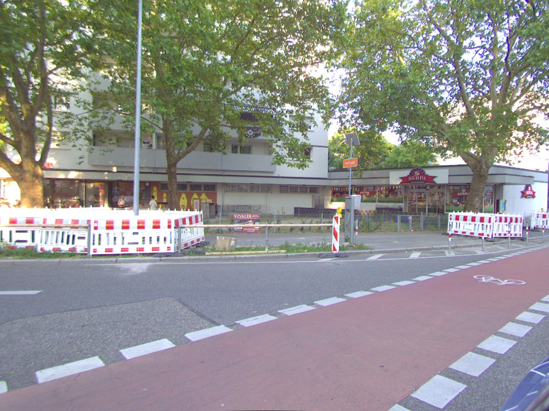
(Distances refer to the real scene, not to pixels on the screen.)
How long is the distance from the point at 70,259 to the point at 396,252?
30.1 ft

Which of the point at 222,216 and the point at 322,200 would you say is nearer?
the point at 222,216

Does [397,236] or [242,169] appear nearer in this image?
[397,236]

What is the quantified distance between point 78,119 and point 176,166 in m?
6.77

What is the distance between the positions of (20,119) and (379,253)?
16689 mm

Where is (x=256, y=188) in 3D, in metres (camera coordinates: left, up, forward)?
(1.65, 1.49, 30.91)

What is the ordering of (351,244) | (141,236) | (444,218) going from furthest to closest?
(444,218) → (141,236) → (351,244)

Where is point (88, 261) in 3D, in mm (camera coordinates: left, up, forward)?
(4622, -1345, 8368)

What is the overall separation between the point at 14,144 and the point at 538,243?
75.7ft

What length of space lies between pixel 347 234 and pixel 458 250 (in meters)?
4.62

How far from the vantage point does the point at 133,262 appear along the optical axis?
27.5 feet

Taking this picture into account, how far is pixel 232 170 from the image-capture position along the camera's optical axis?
2969cm

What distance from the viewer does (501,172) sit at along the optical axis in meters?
22.9

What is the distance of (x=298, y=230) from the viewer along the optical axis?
1615 centimetres

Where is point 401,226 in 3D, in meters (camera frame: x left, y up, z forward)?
(-6.71, -1.08, 18.10)

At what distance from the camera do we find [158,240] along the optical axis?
11991mm

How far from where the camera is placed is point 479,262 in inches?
351

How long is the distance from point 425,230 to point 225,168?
16.9 m

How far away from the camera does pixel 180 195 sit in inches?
1115

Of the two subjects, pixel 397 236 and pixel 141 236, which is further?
pixel 397 236

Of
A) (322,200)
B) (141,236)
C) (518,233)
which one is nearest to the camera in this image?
(141,236)

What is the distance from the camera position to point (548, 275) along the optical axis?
7.40 meters

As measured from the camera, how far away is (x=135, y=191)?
108 feet
